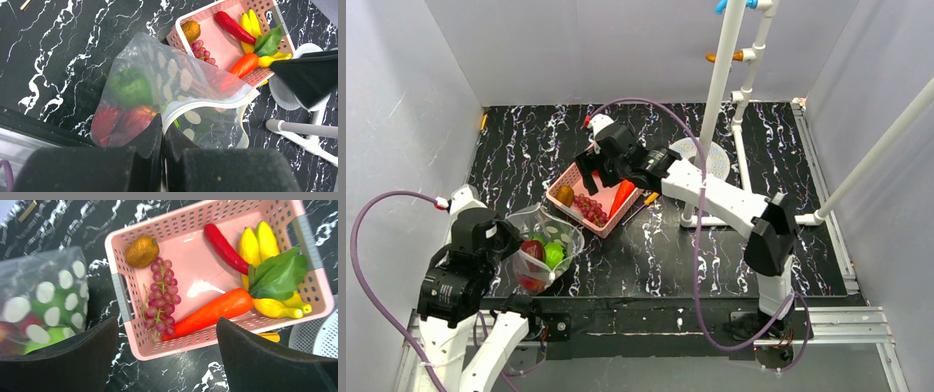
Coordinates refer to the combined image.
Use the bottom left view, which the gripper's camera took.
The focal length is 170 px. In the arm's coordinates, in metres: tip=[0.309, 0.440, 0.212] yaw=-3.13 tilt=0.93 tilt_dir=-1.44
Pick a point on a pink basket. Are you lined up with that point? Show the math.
Pink basket: pixel (171, 222)
Going straight down, the gripper lands at: (182, 311)
Error right in the image ≈ -0.011 m
Error up in the image ≈ 0.148 m
Image right, in the arm's axes = (cos(yaw), sin(yaw)) = (cos(-3.13), sin(-3.13)) = (-1.000, -0.012)
Image up, in the arm's axes = (-sin(yaw), cos(yaw)) = (0.012, -1.000)
Move = error right × image right + error up × image up = -0.011 × (-1.000, -0.012) + 0.148 × (0.012, -1.000) = (0.013, -0.148) m
Goal = tip + move = (0.309, 0.440) + (0.013, -0.148) = (0.322, 0.292) m
Length of the move = √(0.013² + (-0.148)²) = 0.149 m
Lined up (within 0.02 m)? 0.149 ≥ 0.02, so no
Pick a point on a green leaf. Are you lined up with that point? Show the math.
Green leaf: pixel (279, 278)
Going straight down, the gripper lands at: (182, 311)
Error right in the image ≈ 0.148 m
Error up in the image ≈ 0.051 m
Image right, in the arm's axes = (cos(yaw), sin(yaw)) = (cos(-3.13), sin(-3.13)) = (-1.000, -0.012)
Image up, in the arm's axes = (-sin(yaw), cos(yaw)) = (0.012, -1.000)
Move = error right × image right + error up × image up = 0.148 × (-1.000, -0.012) + 0.051 × (0.012, -1.000) = (-0.147, -0.053) m
Goal = tip + move = (0.309, 0.440) + (-0.147, -0.053) = (0.162, 0.387) m
Length of the move = √((-0.147)² + (-0.053)²) = 0.156 m
Lined up (within 0.02 m)? 0.156 ≥ 0.02, so no
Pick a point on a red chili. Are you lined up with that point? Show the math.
Red chili: pixel (225, 248)
Going straight down, the gripper lands at: (182, 311)
Error right in the image ≈ 0.077 m
Error up in the image ≈ 0.107 m
Image right, in the arm's axes = (cos(yaw), sin(yaw)) = (cos(-3.13), sin(-3.13)) = (-1.000, -0.012)
Image up, in the arm's axes = (-sin(yaw), cos(yaw)) = (0.012, -1.000)
Move = error right × image right + error up × image up = 0.077 × (-1.000, -0.012) + 0.107 × (0.012, -1.000) = (-0.076, -0.108) m
Goal = tip + move = (0.309, 0.440) + (-0.076, -0.108) = (0.233, 0.332) m
Length of the move = √((-0.076)² + (-0.108)²) = 0.132 m
Lined up (within 0.02 m)? 0.132 ≥ 0.02, so no
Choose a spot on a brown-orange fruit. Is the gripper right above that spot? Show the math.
Brown-orange fruit: pixel (142, 252)
Going straight down, the gripper lands at: (182, 311)
Error right in the image ≈ -0.061 m
Error up in the image ≈ 0.102 m
Image right, in the arm's axes = (cos(yaw), sin(yaw)) = (cos(-3.13), sin(-3.13)) = (-1.000, -0.012)
Image up, in the arm's axes = (-sin(yaw), cos(yaw)) = (0.012, -1.000)
Move = error right × image right + error up × image up = -0.061 × (-1.000, -0.012) + 0.102 × (0.012, -1.000) = (0.062, -0.101) m
Goal = tip + move = (0.309, 0.440) + (0.062, -0.101) = (0.371, 0.339) m
Length of the move = √(0.062² + (-0.101)²) = 0.119 m
Lined up (within 0.02 m)? 0.119 ≥ 0.02, so no
